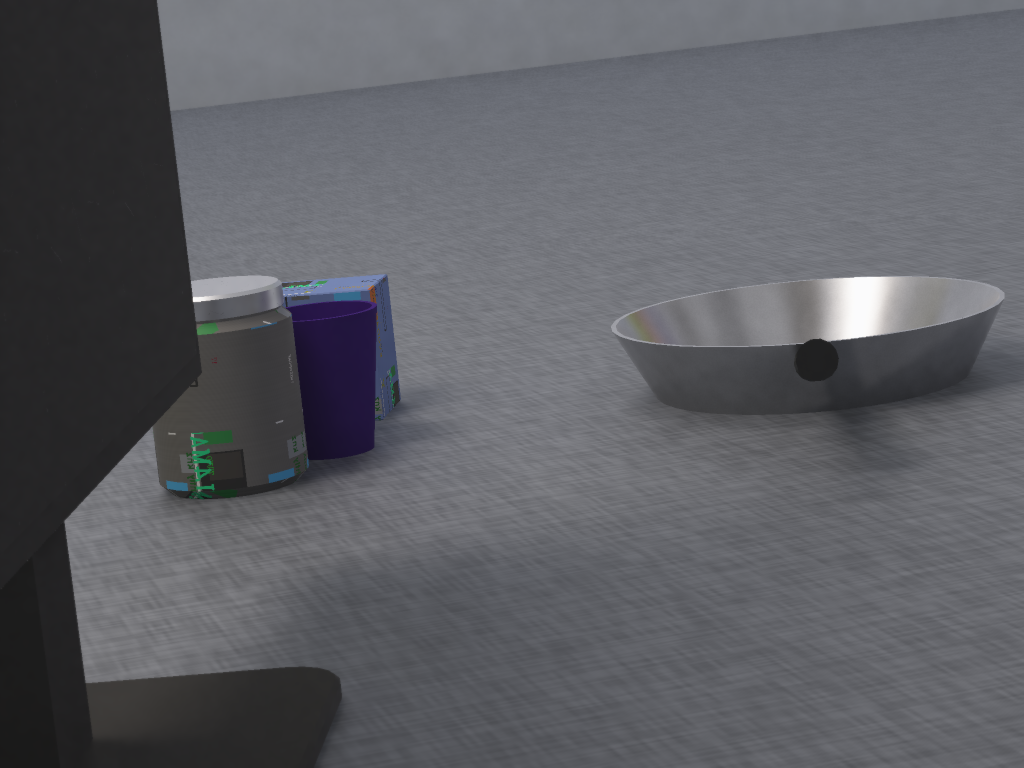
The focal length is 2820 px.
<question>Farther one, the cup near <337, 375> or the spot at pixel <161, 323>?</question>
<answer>The cup near <337, 375>.</answer>
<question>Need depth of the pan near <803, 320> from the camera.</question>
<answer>1.83m.</answer>
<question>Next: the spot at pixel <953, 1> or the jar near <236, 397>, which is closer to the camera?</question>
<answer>The jar near <236, 397>.</answer>
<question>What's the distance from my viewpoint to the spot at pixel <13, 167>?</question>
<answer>1.01m.</answer>
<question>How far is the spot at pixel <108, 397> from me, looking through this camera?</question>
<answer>1.13m.</answer>
